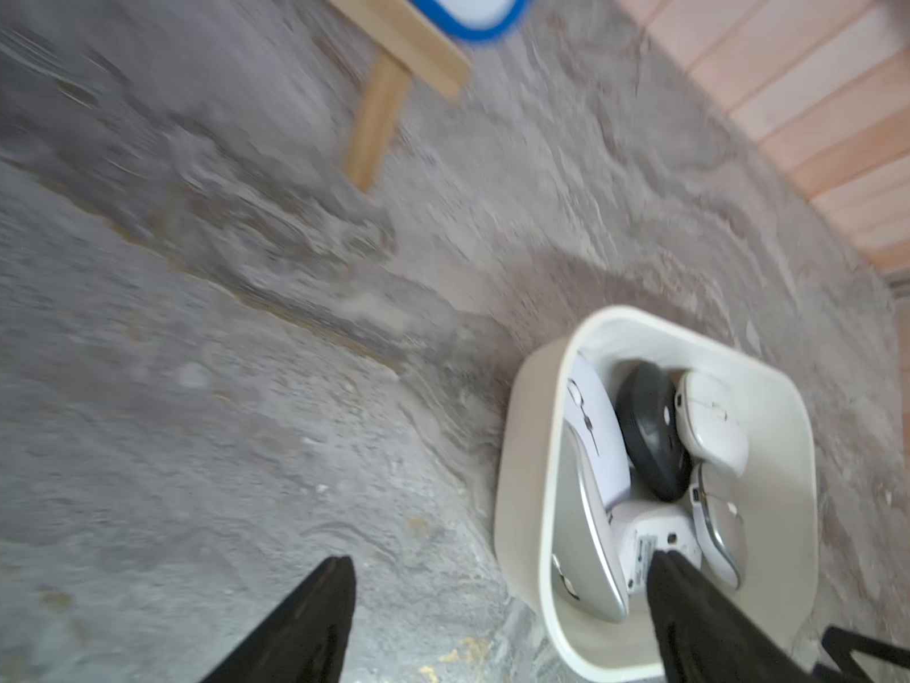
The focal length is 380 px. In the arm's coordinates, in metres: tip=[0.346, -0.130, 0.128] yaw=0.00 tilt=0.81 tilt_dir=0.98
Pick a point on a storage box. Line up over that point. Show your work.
Storage box: pixel (620, 335)
Where the gripper would land: (386, 494)
Error right in the image ~ 0.122 m
Error up in the image ~ 0.081 m
Image right, in the arm's axes = (cos(yaw), sin(yaw)) = (cos(0.00), sin(0.00)) = (1.000, 0.000)
Image up, in the arm's axes = (-sin(yaw), cos(yaw)) = (0.000, 1.000)
Move = error right * image right + error up * image up = 0.122 * (1.000, 0.000) + 0.081 * (0.000, 1.000) = (0.122, 0.081) m
Target = tip + move = (0.346, -0.130) + (0.122, 0.081) = (0.468, -0.049) m
Length of the move = sqrt(0.122**2 + 0.081**2) = 0.146 m
Lined up before moving (within 0.02 m)? 0.146 >= 0.02, so no
